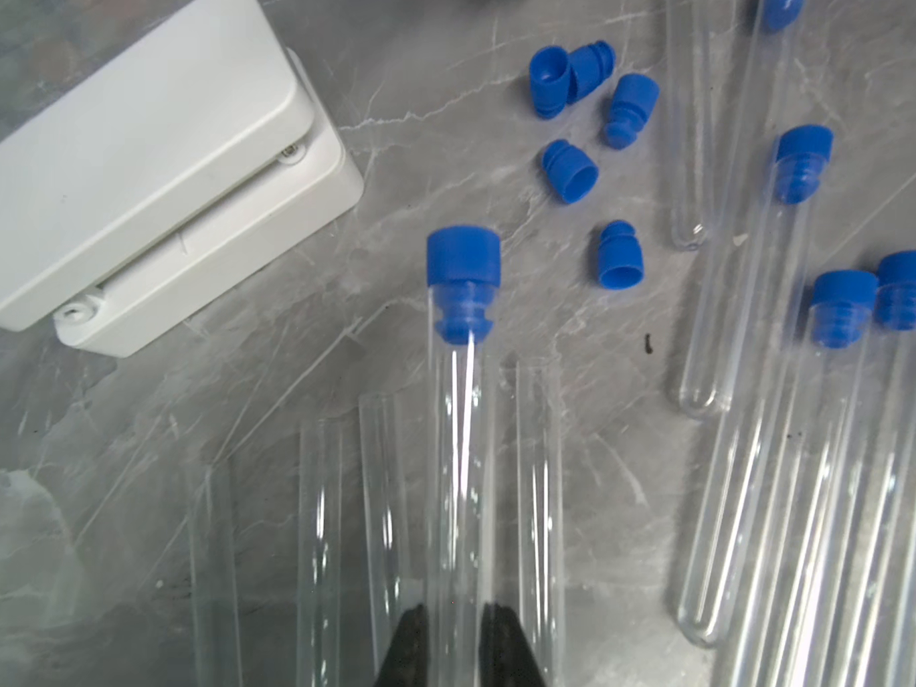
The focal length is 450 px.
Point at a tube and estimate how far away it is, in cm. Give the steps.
Pixel: (736, 470)
Endpoints: (698, 643), (811, 125)
Span in pixels = √((811 − 698)² + (643 − 125)²) = 530 px
True span ≈ 16.2 cm
Depth = focal length × true span ÷ span in pixels = 450 × 16.2 ÷ 530 = 13.8 cm
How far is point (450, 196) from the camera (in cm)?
18.8
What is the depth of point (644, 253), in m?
0.166
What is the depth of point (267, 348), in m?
0.193
